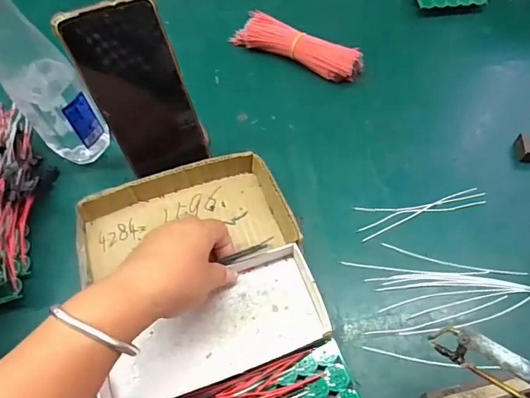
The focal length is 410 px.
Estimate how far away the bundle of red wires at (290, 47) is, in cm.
51.9
